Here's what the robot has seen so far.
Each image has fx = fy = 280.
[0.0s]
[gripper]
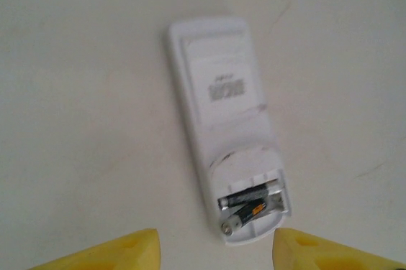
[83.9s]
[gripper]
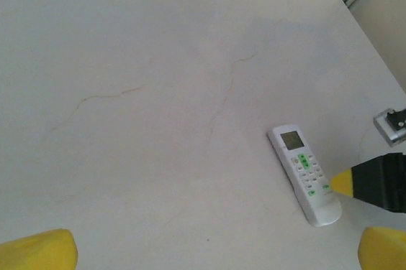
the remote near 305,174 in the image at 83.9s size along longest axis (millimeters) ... 148
